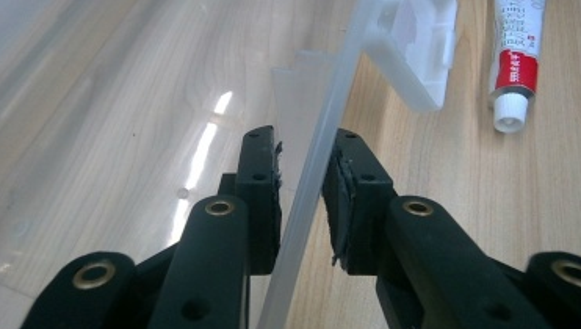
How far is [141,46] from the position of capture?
23.2cm

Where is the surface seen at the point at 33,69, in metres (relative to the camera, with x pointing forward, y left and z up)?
(0.226, 0.178, 0.066)

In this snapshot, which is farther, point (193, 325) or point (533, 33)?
point (533, 33)

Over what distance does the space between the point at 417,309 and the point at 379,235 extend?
1.8 centimetres

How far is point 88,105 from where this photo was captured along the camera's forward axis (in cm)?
21.0

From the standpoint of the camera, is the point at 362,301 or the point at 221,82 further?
the point at 221,82

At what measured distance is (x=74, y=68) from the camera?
226 mm

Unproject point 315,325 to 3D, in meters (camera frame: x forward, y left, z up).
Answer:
(0.152, -0.011, -0.071)

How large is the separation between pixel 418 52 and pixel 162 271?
13.4 centimetres

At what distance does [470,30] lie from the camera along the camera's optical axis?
22.7 cm

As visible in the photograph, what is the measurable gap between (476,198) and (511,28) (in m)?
0.11

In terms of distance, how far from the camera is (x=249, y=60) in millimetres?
223

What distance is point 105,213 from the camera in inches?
6.99

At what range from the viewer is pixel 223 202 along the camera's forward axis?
78 millimetres

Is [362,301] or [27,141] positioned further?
[27,141]

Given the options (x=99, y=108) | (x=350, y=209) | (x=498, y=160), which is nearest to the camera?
(x=350, y=209)

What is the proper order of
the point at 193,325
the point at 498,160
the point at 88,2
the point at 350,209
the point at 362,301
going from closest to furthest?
1. the point at 193,325
2. the point at 350,209
3. the point at 362,301
4. the point at 498,160
5. the point at 88,2

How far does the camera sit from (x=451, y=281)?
56 millimetres

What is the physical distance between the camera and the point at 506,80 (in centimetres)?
18.5

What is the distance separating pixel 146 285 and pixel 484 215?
16.3cm

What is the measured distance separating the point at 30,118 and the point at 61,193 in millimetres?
64

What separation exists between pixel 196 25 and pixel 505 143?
21.0cm

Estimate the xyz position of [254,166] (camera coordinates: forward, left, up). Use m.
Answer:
(0.088, 0.009, -0.001)
